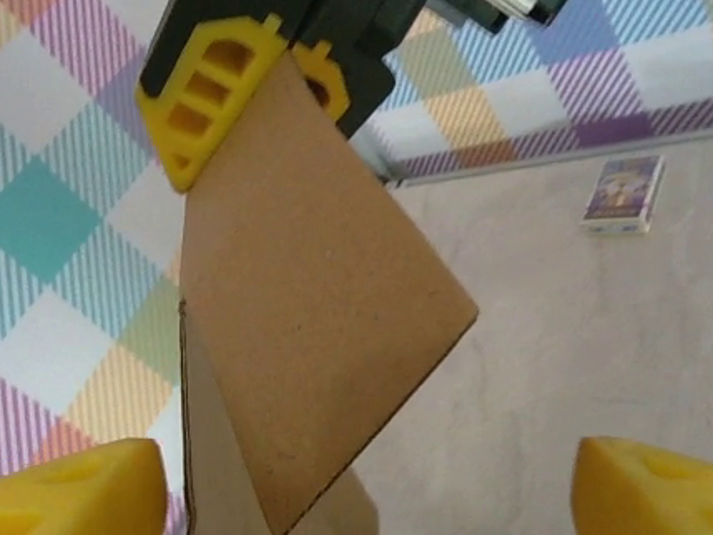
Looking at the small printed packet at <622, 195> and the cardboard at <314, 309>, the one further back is the small printed packet.
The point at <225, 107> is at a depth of 154 millimeters.
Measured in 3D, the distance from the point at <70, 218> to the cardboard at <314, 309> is 602 millimeters.
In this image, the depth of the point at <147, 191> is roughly 698 millimeters.
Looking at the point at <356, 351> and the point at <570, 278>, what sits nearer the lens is the point at <356, 351>.
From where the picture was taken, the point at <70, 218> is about 634 millimeters away.
